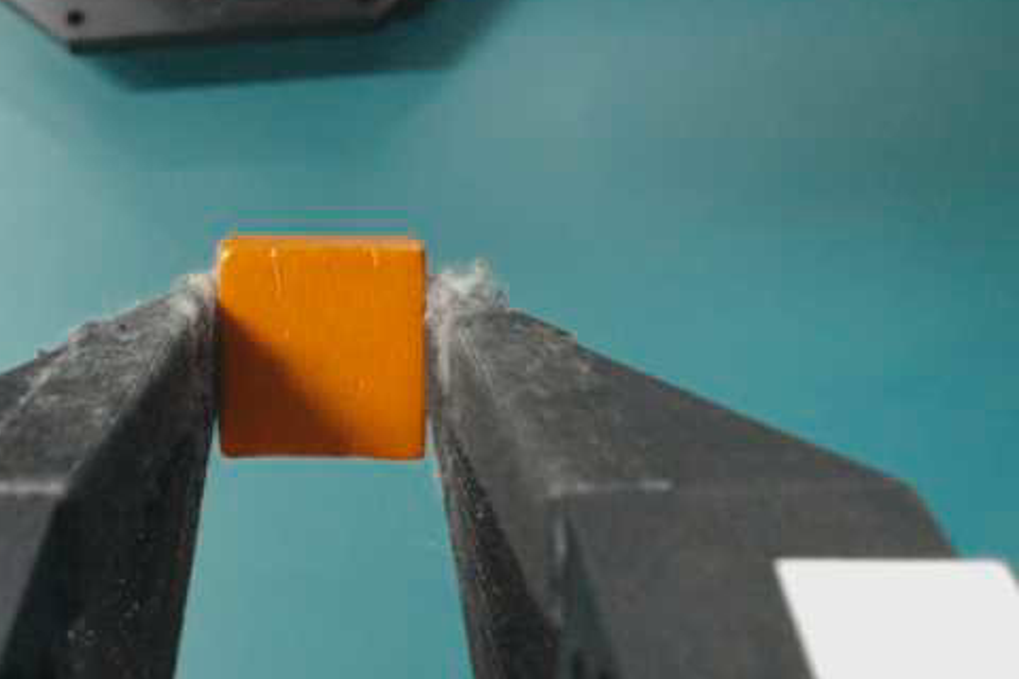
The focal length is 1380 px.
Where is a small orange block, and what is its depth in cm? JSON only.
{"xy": [321, 344], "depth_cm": 15.8}
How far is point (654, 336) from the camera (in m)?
0.35
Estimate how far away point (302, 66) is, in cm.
38.4
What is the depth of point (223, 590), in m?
0.33
